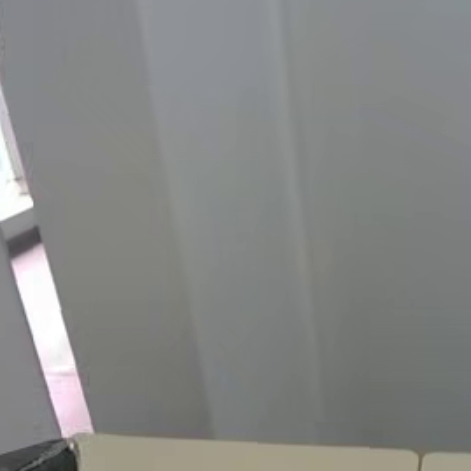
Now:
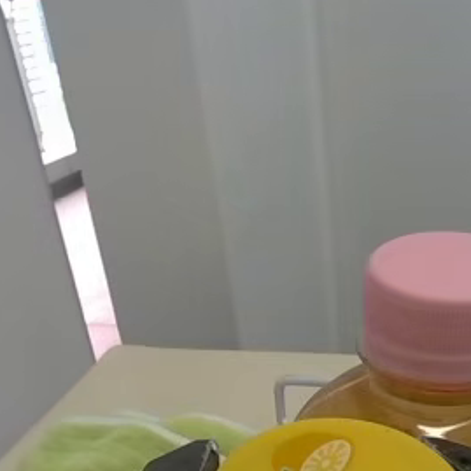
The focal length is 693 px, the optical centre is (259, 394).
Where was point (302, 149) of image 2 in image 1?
[278, 226]
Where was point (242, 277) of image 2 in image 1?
[217, 359]
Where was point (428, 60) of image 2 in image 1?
[405, 140]
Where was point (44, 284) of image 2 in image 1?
[7, 374]
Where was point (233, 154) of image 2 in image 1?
[206, 236]
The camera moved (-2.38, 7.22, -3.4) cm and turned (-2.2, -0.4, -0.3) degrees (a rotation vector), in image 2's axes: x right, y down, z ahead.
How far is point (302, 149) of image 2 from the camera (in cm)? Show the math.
Same point in image 1: (278, 226)
Lens distortion: small
Without the rotation = (278, 226) rotated by (2.2, 0.4, 0.3) degrees = (284, 198)
Shift in y = 198 - 149 = 49 px
Pixels from centre = 198 - 394 = -196 px
Depth = (focal length × move down - pixels from centre × move ahead) / shift = (693 × 7.22 - (-196) × (-3.4)) / 49 = (5003.46 - 666.4) / 49 = 4337.06 / 49 = 88.5 cm
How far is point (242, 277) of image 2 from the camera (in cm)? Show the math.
Same point in image 1: (217, 359)
Lens distortion: small
Without the rotation = (217, 359) rotated by (2.2, 0.4, 0.3) degrees = (222, 332)
Shift in y = 332 - 277 = 55 px
Pixels from centre = 332 - 394 = -62 px
Depth = (focal length × move down - pixels from centre × move ahead) / shift = (693 × 7.22 - (-62) × (-3.4)) / 55 = (5003.46 - 210.8) / 55 = 4792.66 / 55 = 87.1 cm
